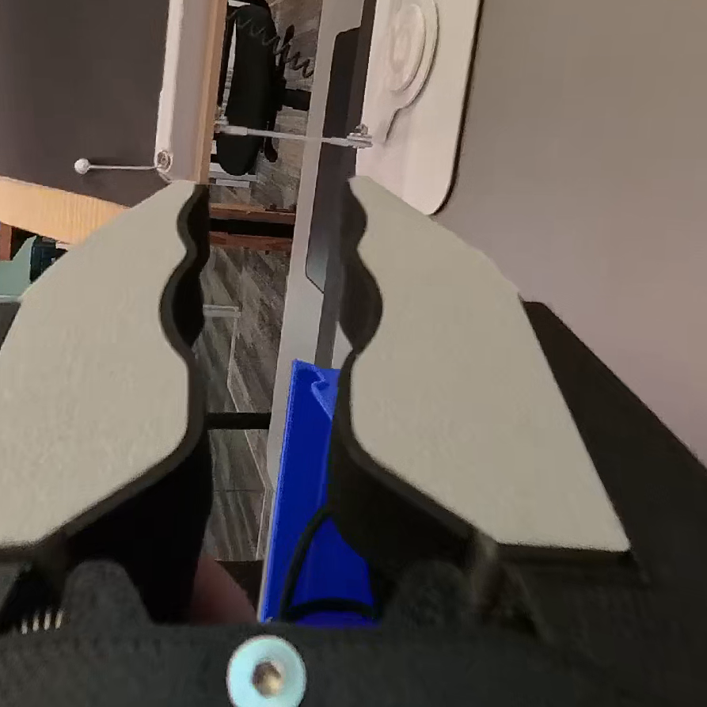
Q: Quick check: how far is the spot at pixel <465, 13> from the blue bin at pixel <302, 506> in cm?
A: 31.2
Q: How far does the blue bin at pixel <302, 506> lie from the point of view of this shot in cm?
A: 39.2
Q: The spot at pixel <515, 81> — depth in cm?
A: 33.7
Q: whats closer to the camera the spot at pixel <139, 579> or the spot at pixel <451, 191>
A: spot at pixel <139, 579>
Q: Which is nearest the camera out of the spot at pixel <241, 650> and the spot at pixel <177, 271>?
A: spot at pixel <241, 650>
Q: Is the spot at pixel <217, 613> more remote from the camera than the spot at pixel <465, 13>? Answer yes or no.
A: no
Q: In three-dimensional space, how far apart are the spot at pixel <515, 81> and the spot at pixel <139, 579> in cm?
A: 33.3
Q: Can you measure the spot at pixel <241, 650> to the spot at pixel <217, 613> in cm?
A: 7.1
